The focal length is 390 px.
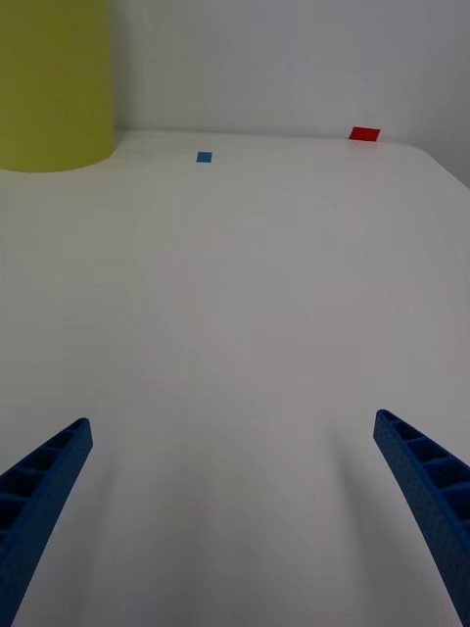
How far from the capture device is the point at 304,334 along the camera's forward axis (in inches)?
10.12

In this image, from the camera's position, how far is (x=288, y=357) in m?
0.240

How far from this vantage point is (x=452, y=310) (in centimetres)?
28.7

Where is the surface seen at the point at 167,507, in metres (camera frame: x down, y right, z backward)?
(0.084, -0.028, -0.167)

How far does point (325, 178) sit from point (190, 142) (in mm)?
203

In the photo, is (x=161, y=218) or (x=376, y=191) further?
(x=376, y=191)

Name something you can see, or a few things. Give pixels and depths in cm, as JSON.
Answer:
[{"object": "light green bin", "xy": [50, 89], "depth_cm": 38.5}]

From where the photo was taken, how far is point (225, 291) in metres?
0.287

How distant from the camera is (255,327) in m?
0.259

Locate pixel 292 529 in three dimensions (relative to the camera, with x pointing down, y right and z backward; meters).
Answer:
(0.092, 0.026, -0.164)

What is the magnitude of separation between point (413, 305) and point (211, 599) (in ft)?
0.770

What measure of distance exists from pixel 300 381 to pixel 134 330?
0.359 feet

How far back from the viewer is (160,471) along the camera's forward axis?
0.589 ft

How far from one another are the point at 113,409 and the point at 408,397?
0.166 meters

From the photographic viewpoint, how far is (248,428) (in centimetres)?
20.0

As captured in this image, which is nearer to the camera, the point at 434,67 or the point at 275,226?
the point at 275,226

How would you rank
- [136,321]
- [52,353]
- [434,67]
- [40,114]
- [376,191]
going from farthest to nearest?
[434,67] → [376,191] → [40,114] → [136,321] → [52,353]

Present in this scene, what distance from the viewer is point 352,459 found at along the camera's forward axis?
0.190m
